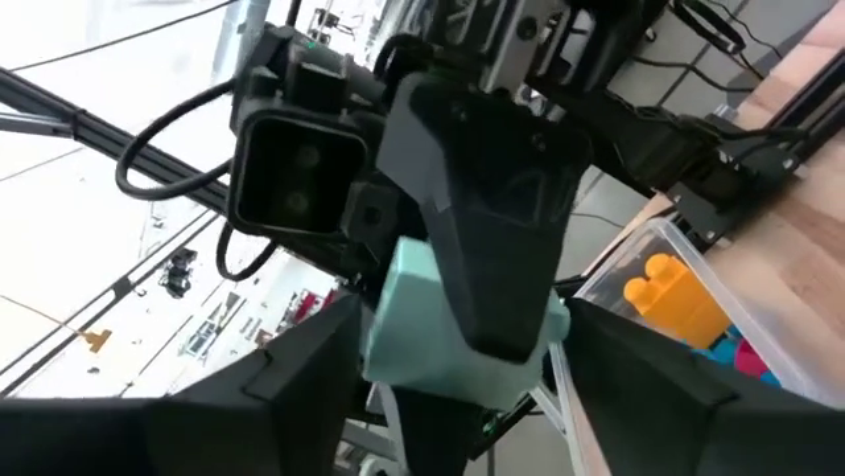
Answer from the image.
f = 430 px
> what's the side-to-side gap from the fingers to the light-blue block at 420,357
1.1 cm to the left
